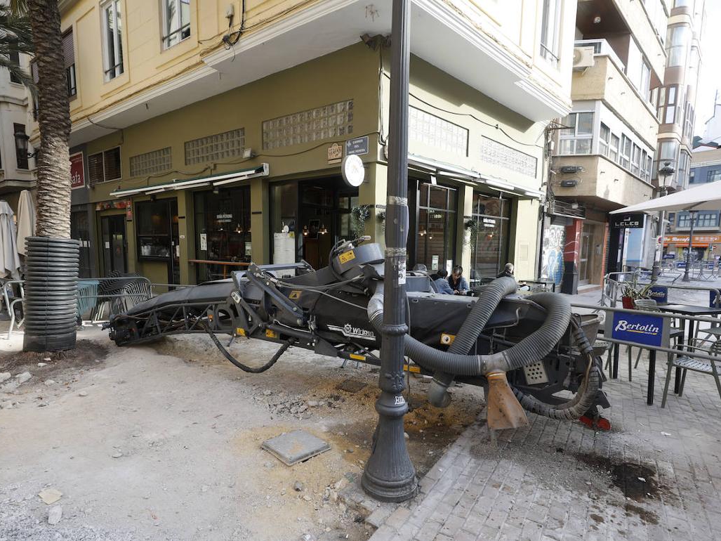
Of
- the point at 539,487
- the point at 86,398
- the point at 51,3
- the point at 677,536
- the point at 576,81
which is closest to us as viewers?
the point at 677,536

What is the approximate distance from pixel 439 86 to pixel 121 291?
27.8 feet

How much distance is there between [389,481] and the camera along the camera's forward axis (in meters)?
2.76

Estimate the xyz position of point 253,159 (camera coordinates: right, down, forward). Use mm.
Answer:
(-2602, -2661, 9269)

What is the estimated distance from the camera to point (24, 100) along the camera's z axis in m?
18.1

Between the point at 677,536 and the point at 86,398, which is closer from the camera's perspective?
the point at 677,536

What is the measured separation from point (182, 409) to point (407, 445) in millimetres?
2459

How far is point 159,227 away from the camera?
12508 mm

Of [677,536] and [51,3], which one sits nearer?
[677,536]

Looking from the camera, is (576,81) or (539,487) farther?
(576,81)

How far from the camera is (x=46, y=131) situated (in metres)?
6.27

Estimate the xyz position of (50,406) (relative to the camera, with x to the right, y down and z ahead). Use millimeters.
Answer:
(-3435, 1506, 4215)

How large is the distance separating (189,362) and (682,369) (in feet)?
22.3

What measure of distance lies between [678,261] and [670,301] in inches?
1261

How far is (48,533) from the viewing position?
233 centimetres

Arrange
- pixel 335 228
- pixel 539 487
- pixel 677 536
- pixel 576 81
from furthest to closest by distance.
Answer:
1. pixel 576 81
2. pixel 335 228
3. pixel 539 487
4. pixel 677 536

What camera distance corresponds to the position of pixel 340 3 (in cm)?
614

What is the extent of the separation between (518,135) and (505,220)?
8.32 feet

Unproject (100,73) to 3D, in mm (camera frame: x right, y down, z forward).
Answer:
(-8375, -6315, 12246)

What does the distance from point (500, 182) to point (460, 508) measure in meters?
9.05

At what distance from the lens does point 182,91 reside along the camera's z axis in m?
9.83

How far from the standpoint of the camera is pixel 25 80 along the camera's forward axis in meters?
13.4

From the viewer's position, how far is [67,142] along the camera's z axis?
6.53 metres
